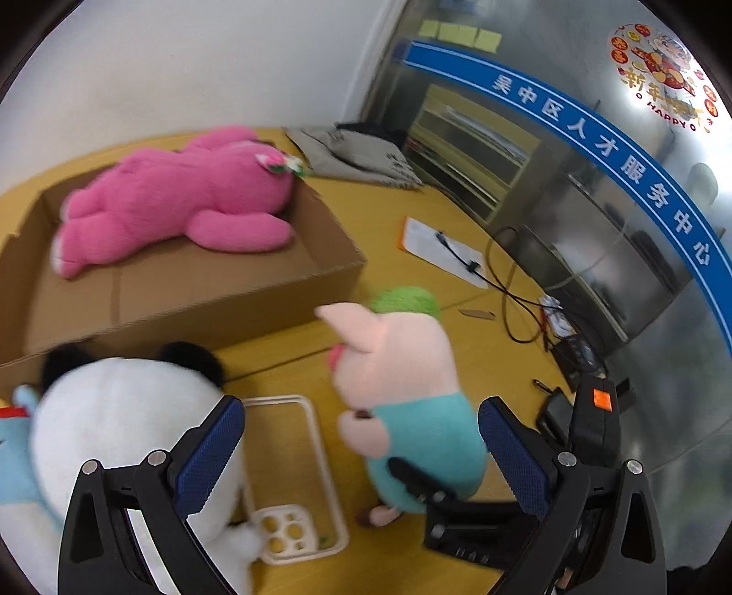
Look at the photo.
Quick one: the pink plush bear at <183, 202> nearer the lens than the grey bag at <362, 156>? Reply YES or NO.
YES
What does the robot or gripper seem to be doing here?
Sorting plush toys, perhaps into a box
Roughly how far is the pink plush bear at <183, 202> from the brown cardboard box at <192, 293> in the actual scene? (in m)
Roughly 0.115 metres.
Could you check if the brown cardboard box at <192, 293> is closer to the camera than 0.7 metres? Reply YES or NO.
YES
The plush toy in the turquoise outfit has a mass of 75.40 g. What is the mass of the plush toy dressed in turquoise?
75.40 g
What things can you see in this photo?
There are several plush toys, a cardboard box, a shallow tray, a folded grey cloth, some black cables, a sheet of paper and black gripper jaws at a yellow table.
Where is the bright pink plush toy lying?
In the cardboard box
